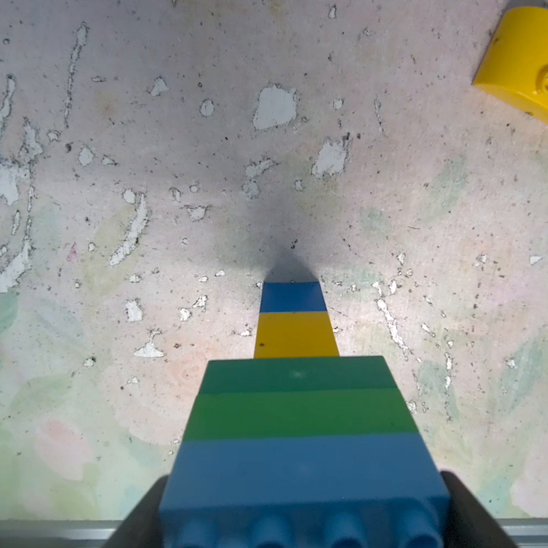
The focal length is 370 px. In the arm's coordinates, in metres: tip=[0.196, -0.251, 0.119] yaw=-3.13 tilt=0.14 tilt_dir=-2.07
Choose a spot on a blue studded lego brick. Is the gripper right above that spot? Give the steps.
Blue studded lego brick: pixel (286, 297)
Going straight down, the gripper lands at: (291, 293)
Gap right in the picture ≈ -0.003 m
Gap up in the picture ≈ 0.006 m
Picture right, in the arm's axes = (cos(yaw), sin(yaw)) = (cos(-3.13), sin(-3.13)) = (-1.000, -0.012)
Picture up, in the arm's axes = (-sin(yaw), cos(yaw)) = (0.012, -1.000)
Move = gap right × picture right + gap up × picture up = -0.003 × (-1.000, -0.012) + 0.006 × (0.012, -1.000) = (0.003, -0.006) m
Target = tip + move = (0.196, -0.251) + (0.003, -0.006) = (0.199, -0.257) m
Length of the move = √(0.003² + (-0.006)²) = 0.007 m
Lined up (within 0.02 m)? 0.007 < 0.02, so yes
